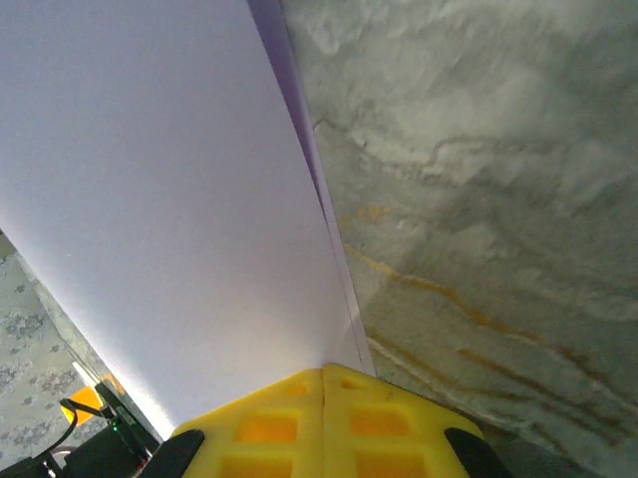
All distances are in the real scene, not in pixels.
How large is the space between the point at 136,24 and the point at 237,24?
0.070 ft

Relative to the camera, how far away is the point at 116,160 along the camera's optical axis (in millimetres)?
87

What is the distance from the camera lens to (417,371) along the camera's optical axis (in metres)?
0.072

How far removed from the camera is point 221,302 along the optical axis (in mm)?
94

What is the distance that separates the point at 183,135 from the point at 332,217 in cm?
3.4

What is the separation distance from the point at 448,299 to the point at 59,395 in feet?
2.607

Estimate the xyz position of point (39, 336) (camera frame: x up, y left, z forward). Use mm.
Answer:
(-156, 454, 622)

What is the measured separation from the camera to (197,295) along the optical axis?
97 millimetres

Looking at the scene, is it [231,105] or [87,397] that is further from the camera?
[87,397]

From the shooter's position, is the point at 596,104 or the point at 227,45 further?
the point at 227,45

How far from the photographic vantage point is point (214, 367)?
4.30 inches

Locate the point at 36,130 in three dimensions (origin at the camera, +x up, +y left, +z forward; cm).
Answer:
(2.6, 6.9, 9.3)

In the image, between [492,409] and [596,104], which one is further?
[492,409]

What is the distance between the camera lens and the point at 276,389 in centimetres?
7.9

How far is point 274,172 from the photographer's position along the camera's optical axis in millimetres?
71

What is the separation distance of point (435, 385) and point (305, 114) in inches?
2.09

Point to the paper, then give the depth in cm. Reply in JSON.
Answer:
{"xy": [169, 199], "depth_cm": 8.6}

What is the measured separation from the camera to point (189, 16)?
6.4 centimetres
